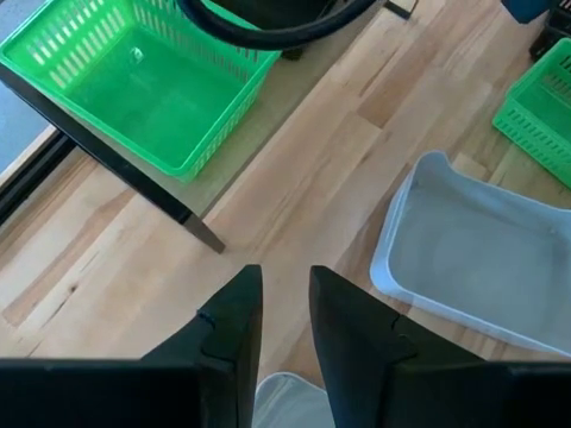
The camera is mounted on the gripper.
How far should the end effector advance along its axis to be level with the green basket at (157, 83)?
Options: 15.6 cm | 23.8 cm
23.8 cm
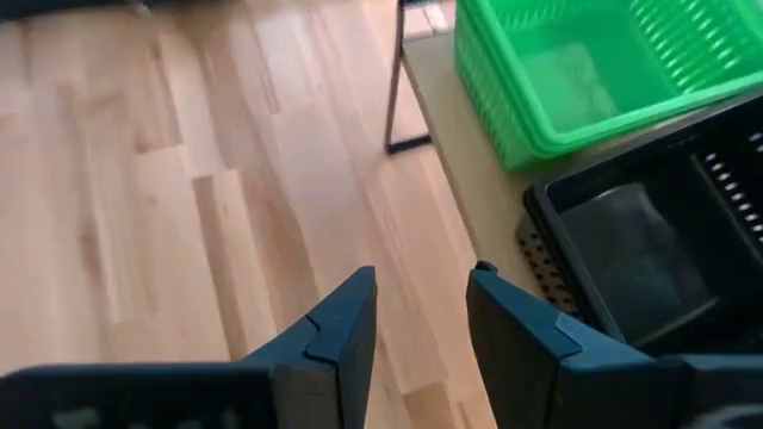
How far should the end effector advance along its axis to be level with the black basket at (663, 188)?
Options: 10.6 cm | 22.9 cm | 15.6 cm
15.6 cm
